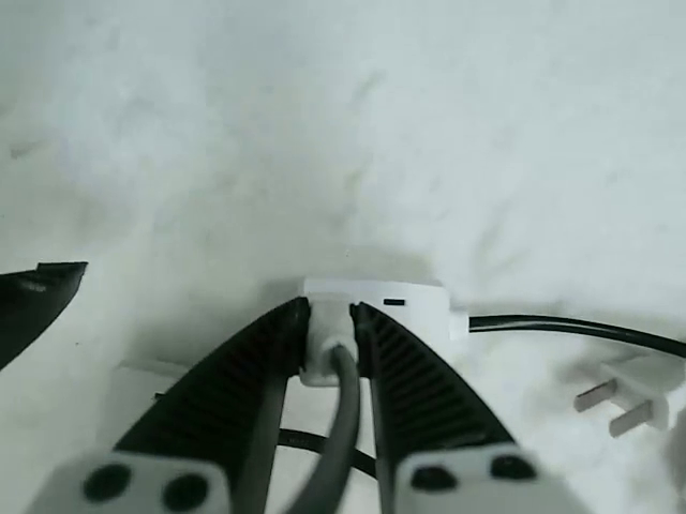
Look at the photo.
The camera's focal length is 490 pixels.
Depth estimate for the white outlet block at x=392, y=302, please. No need to be exact. Measured from the camera, the white outlet block at x=392, y=302 is 17 cm away.
What is the distance between the camera and the white plug at x=324, y=348? No need to be exact. The white plug at x=324, y=348 is at a depth of 13 cm.
Is pixel x=652, y=397 less than 30 cm out from the lens? yes
Please estimate how far the white plug at x=324, y=348 lies from the white outlet block at x=392, y=302. No need to be exact. The straight-line distance between the white plug at x=324, y=348 and the white outlet block at x=392, y=302 is 5 cm.
Which of pixel x=189, y=261 and the loose two-prong plug at x=631, y=392 is the camera farther from? Ranking pixel x=189, y=261 and the loose two-prong plug at x=631, y=392 by depth, the farther comes out as pixel x=189, y=261.
How far is pixel x=64, y=365 from me, looking through this camera? No need to be exact. From where the picture was taken, pixel x=64, y=365 is about 18 cm away.
How far is pixel x=480, y=367 to the loose two-prong plug at x=631, y=392? No need to be exact. Straight-line distance, pixel x=480, y=367 to the loose two-prong plug at x=631, y=392: 5 cm.
If I'm looking through this camera, how far away is pixel x=270, y=171? No need to be exact. From the viewpoint of this photo, pixel x=270, y=171 is 20 cm away.
